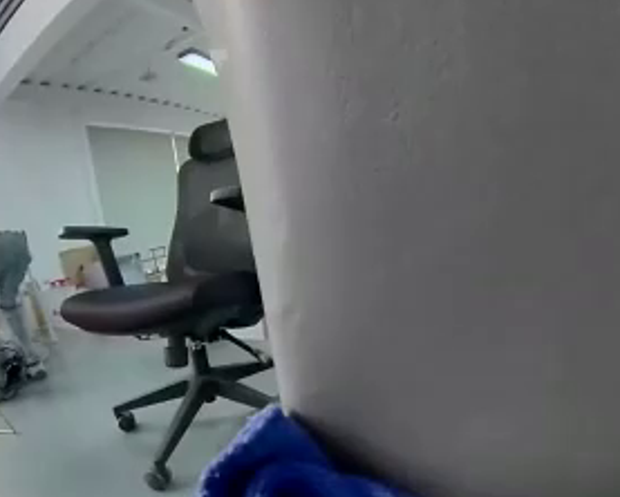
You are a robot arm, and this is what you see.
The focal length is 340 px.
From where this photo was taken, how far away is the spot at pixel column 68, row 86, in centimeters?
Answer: 337.0 cm
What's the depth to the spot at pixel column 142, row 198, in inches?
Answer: 174.7 in
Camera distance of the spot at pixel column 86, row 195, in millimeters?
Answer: 3628 mm
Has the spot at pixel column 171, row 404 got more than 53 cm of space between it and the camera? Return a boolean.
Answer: True
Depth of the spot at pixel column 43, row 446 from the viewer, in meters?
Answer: 0.817 m
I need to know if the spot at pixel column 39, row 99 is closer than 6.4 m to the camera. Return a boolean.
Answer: True
